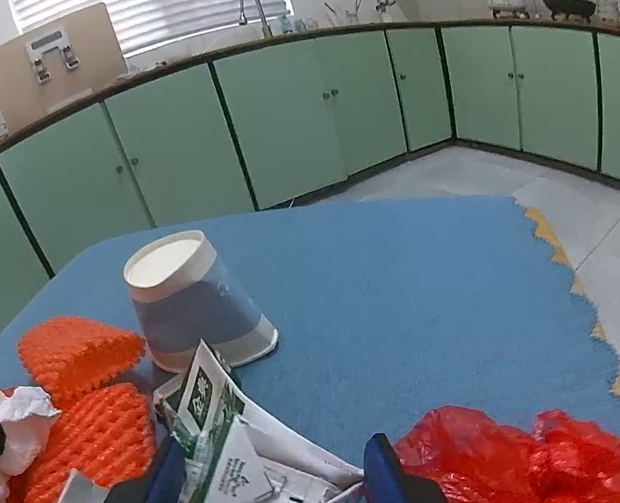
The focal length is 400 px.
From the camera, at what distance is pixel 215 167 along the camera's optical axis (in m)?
1.558

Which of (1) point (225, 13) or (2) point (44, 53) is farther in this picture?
(1) point (225, 13)

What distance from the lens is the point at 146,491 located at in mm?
74

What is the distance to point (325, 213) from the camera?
1.270ft

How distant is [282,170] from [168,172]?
0.493 m

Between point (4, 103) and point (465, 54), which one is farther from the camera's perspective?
point (465, 54)

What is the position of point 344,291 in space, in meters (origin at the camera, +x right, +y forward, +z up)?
(0.023, 0.265, -0.026)

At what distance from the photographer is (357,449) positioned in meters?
0.157

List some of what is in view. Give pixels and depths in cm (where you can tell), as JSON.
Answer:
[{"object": "paper cup", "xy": [196, 300], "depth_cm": 19.4}, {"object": "crushed green-and-white carton", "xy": [209, 418]}]

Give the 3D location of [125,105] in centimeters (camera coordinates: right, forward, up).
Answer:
(-64.1, 128.7, 56.7)

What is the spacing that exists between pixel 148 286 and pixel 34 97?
1.593 metres

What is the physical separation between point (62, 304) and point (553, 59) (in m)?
2.094

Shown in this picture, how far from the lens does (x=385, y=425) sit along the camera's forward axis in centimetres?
16.5

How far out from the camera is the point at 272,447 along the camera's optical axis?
4.07 inches

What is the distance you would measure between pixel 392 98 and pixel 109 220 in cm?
145.2

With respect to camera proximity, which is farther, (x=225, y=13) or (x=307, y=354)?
(x=225, y=13)

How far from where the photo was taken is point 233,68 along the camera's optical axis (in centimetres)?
146.6

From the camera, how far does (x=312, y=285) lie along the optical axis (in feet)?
0.923
